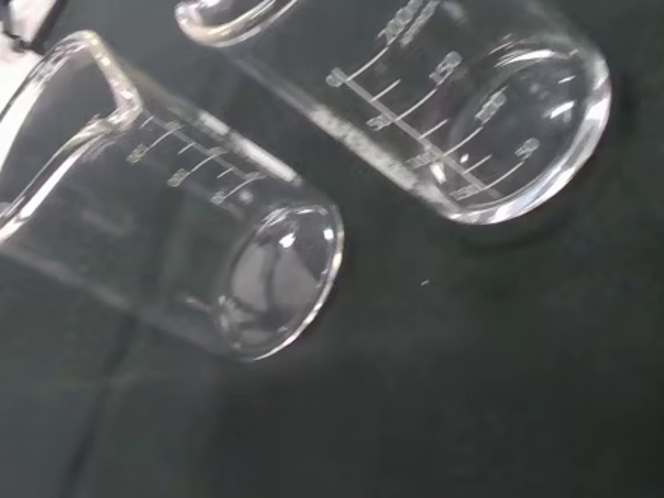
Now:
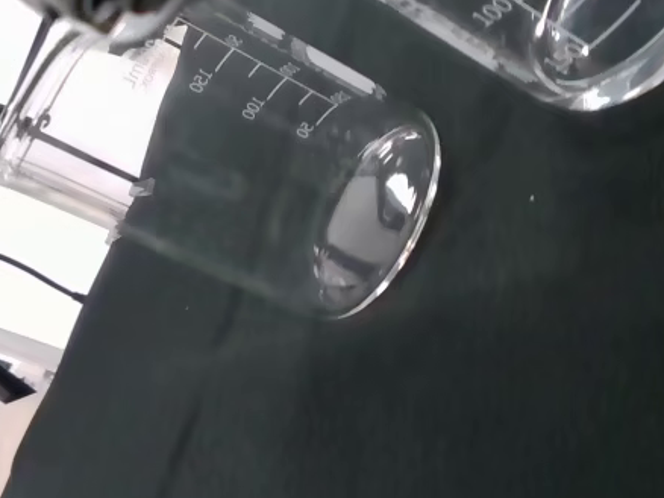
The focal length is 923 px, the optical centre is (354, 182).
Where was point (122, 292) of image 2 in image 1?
out of view
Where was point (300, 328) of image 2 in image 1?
[207, 365]
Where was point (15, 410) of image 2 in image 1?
out of view
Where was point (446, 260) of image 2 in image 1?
[350, 322]
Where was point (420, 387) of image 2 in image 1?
[331, 424]
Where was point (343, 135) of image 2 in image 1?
[251, 204]
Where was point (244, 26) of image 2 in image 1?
[191, 120]
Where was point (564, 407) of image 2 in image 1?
[455, 445]
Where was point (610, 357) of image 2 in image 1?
[489, 411]
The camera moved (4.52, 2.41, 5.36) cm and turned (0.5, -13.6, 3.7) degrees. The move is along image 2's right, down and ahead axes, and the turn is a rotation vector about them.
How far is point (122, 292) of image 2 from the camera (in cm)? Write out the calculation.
Same point in image 1: out of view, so can't triangulate
Depth ≈ 46.2 cm
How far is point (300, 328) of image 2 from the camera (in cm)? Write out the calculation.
Same point in image 1: (207, 365)
Lens distortion: small
Without the rotation = (207, 365) rotated by (-0.5, 13.6, -3.7) degrees = (440, 374)
Shift in x = 440 - 300 = 140 px
Pixels from centre = 440 - 354 = 86 px
Depth = (focal length · move right - pixels from centre · move ahead) / shift = (923 · 4.52 - 86 · 5.36) / 140 = (4171.96 - 460.96) / 140 = 3711 / 140 = 26.5 cm
